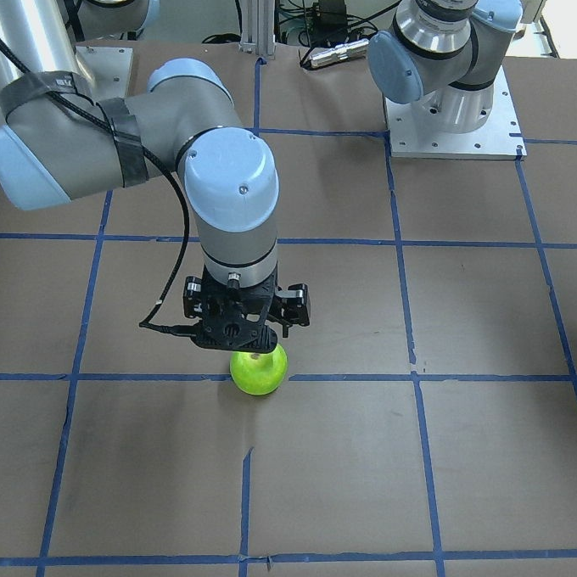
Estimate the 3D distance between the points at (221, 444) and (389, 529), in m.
0.246
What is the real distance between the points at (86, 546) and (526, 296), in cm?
72.9
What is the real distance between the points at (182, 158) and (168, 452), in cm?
43.2
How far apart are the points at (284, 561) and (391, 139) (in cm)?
73.0
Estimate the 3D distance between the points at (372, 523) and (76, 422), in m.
0.417
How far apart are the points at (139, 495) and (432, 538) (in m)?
0.381
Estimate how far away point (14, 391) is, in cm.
82.8
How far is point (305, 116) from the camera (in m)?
1.115
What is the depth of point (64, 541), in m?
0.734
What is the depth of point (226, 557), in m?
0.735
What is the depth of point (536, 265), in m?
0.977
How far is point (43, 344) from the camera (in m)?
0.863
